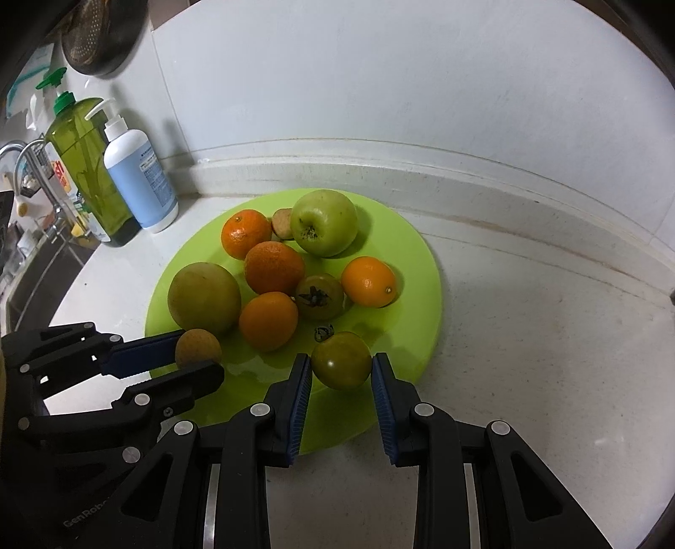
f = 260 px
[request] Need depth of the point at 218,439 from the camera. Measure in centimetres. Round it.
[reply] approximately 7 centimetres
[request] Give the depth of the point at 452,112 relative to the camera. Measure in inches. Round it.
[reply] approximately 6 inches
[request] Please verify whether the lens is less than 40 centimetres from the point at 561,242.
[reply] yes
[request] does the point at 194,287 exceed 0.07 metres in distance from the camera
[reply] yes
